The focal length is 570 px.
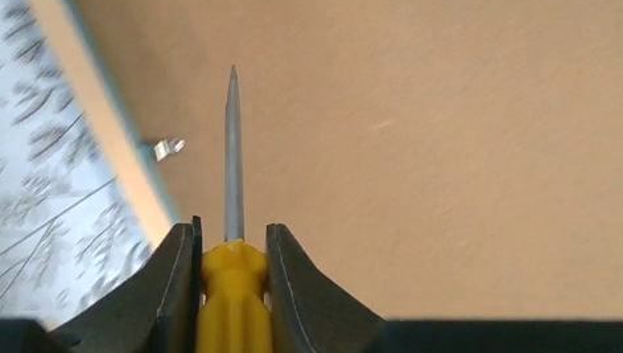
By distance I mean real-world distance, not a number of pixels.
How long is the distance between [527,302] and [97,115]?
0.783ft

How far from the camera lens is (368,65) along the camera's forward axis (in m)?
0.260

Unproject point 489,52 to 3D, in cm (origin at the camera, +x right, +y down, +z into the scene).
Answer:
(7.9, -5.6, 26.4)

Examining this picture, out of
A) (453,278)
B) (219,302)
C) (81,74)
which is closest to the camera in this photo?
(219,302)

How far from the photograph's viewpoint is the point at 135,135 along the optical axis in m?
0.261

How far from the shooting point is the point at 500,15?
25.9 centimetres

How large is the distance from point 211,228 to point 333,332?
21.0 centimetres

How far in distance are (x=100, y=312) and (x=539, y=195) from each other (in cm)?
25.3

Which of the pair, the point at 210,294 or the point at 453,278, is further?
the point at 453,278

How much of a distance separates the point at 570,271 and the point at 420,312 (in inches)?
3.11

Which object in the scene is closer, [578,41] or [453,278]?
[578,41]

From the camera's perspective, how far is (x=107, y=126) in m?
0.259

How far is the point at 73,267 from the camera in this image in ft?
0.941

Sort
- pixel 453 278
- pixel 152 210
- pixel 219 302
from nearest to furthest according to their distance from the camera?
pixel 219 302 < pixel 152 210 < pixel 453 278

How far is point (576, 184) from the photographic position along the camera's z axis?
29.2 centimetres

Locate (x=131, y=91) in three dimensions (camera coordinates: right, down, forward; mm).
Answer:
(-83, -39, 253)

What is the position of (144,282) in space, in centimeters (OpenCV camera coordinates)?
(-2.9, 1.8, 9.6)

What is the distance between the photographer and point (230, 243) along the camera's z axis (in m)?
0.118

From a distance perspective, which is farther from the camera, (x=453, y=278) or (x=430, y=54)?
(x=453, y=278)

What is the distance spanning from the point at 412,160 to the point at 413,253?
4.9cm

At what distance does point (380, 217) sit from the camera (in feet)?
0.939

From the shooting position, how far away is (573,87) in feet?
0.900

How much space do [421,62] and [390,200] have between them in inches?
2.65
